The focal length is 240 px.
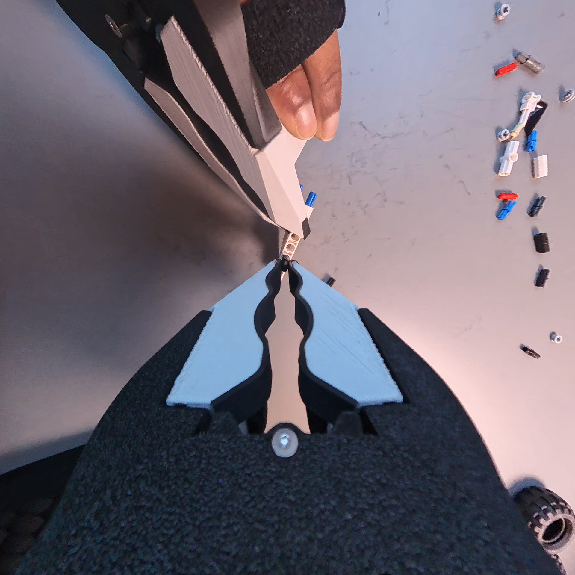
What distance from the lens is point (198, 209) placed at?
0.546 ft

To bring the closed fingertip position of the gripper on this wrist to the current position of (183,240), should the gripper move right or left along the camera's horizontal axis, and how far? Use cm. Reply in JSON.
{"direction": "left", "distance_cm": 7.2}

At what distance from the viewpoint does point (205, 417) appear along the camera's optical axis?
2.39 inches

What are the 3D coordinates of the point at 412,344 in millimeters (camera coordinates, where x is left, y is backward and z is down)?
(-106, -205, 48)

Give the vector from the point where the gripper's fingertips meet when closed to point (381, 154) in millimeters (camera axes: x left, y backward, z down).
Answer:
(-70, -27, -85)

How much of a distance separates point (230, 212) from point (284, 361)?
119 millimetres

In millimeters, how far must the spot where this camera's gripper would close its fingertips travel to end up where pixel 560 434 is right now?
331

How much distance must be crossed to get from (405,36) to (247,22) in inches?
6.48

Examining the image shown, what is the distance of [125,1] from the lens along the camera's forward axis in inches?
2.87

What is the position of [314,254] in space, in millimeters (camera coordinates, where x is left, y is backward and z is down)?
(-20, -183, -25)

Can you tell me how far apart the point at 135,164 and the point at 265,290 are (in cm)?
13.1

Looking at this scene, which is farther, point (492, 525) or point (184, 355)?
point (184, 355)

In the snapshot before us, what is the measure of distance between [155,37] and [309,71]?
0.208ft

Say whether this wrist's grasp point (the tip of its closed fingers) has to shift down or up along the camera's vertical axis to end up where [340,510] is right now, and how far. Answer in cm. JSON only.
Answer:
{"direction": "down", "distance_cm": 5.4}

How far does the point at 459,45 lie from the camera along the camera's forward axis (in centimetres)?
17.7

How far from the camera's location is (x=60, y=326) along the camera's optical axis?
163 mm

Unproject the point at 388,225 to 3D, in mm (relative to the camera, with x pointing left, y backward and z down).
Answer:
(-79, -188, -48)

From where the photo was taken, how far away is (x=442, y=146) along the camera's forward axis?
0.185 metres

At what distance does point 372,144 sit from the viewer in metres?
0.178

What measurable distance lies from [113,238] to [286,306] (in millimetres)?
127

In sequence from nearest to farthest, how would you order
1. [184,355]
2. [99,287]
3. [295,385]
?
1. [184,355]
2. [99,287]
3. [295,385]

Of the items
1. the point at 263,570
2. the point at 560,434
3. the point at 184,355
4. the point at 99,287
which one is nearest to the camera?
the point at 263,570

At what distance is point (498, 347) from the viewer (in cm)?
21.8

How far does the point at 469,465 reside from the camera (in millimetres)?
52

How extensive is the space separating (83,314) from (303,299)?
0.522 feet

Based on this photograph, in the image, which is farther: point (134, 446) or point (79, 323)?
point (79, 323)
